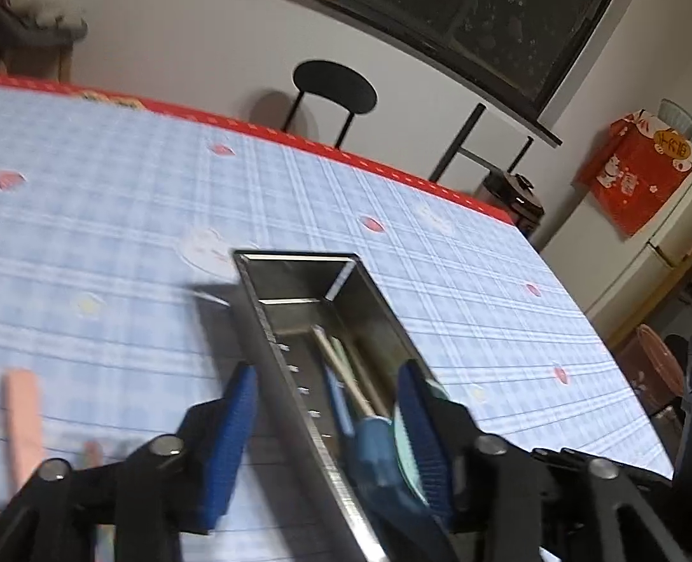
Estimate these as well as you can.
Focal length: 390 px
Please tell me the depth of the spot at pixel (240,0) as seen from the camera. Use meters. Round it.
Around 0.88 m.

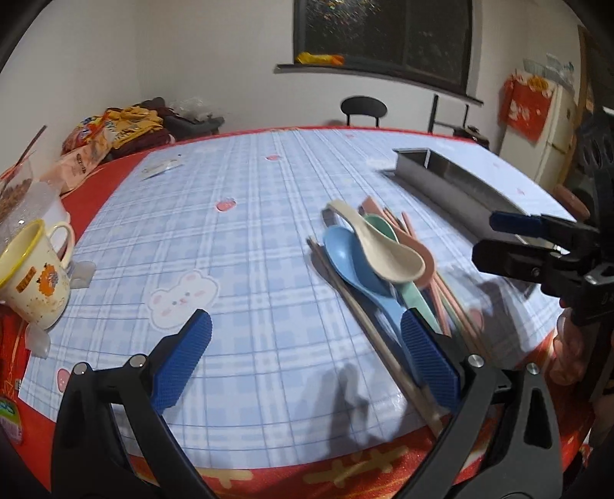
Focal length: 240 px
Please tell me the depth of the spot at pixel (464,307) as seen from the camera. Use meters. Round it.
Around 0.17 m.

